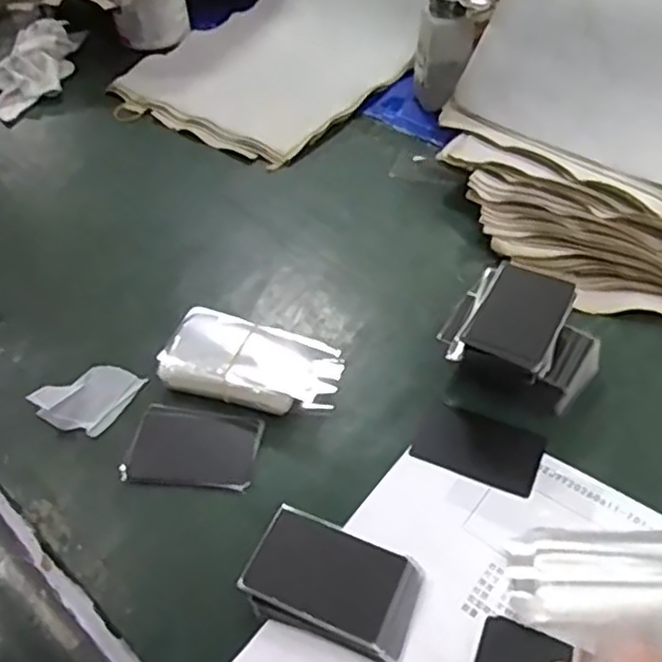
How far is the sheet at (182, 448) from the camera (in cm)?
50.9
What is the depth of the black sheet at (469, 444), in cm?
49.4
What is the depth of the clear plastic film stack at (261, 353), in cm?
53.6
